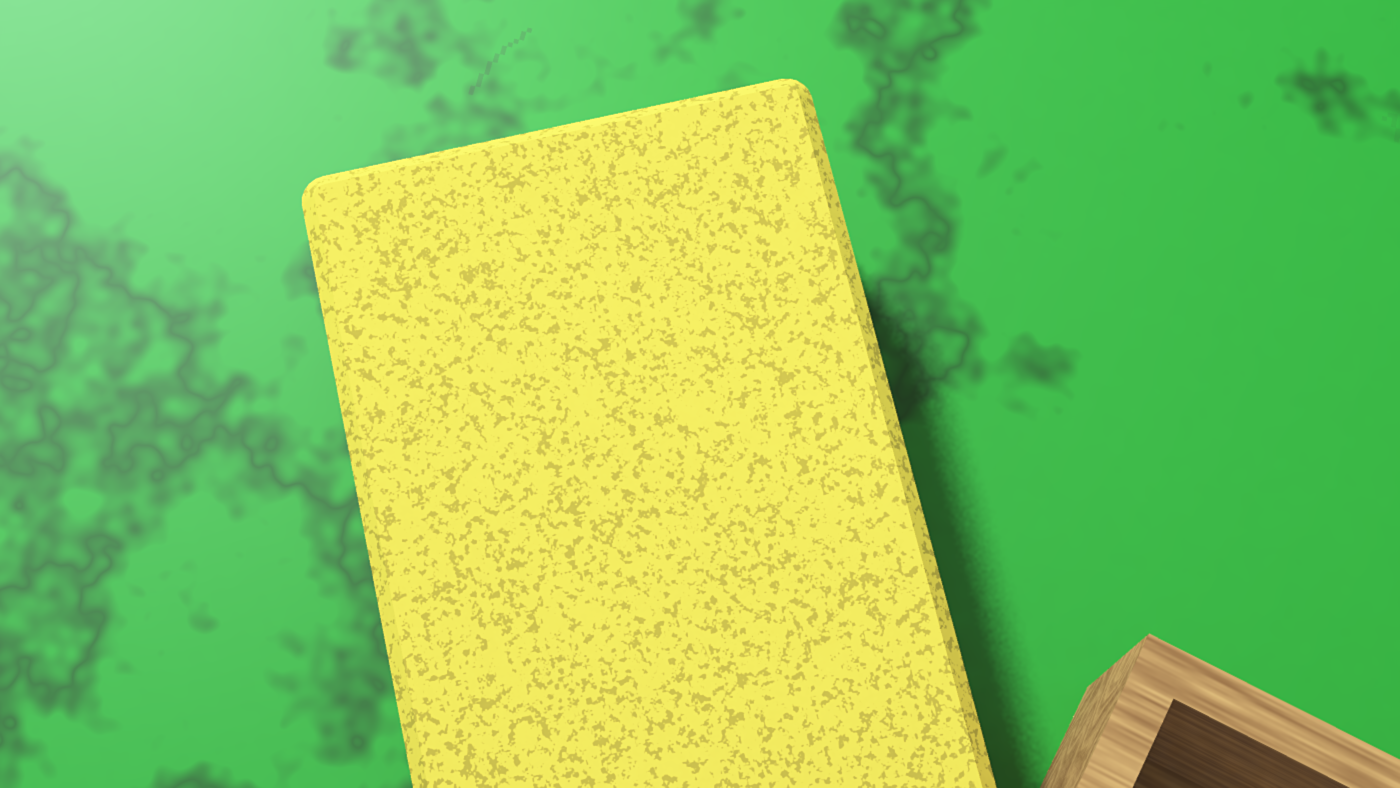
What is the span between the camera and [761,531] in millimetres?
270

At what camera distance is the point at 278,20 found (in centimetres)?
33.3

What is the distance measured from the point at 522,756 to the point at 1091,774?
0.069 metres

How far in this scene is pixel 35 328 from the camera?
12.55 inches

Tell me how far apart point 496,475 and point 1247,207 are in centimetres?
12.7

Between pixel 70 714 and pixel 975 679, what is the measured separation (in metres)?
0.129

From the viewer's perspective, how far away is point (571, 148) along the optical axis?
0.934ft

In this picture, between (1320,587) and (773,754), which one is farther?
(1320,587)

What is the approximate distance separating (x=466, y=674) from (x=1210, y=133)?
0.145 m

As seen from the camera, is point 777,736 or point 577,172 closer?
point 777,736

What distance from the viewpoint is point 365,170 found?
28.5 centimetres

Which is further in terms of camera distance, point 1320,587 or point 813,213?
point 1320,587

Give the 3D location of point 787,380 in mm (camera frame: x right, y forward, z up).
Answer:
(11, 276, 2)

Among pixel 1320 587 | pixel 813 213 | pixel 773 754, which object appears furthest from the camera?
pixel 1320 587

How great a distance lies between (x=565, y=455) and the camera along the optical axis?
27.3 cm

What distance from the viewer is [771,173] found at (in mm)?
284

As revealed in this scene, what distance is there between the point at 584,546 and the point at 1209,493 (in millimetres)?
99

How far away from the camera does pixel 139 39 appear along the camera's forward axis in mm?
332

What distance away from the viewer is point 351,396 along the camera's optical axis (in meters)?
0.275

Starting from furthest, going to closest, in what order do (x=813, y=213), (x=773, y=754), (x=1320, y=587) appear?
(x=1320, y=587)
(x=813, y=213)
(x=773, y=754)

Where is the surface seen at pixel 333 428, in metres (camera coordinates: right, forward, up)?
(-0.054, 0.314, -0.005)

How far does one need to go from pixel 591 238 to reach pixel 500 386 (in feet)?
0.077

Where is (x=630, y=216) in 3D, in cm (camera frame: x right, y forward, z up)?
(-0.9, 28.2, 2.3)
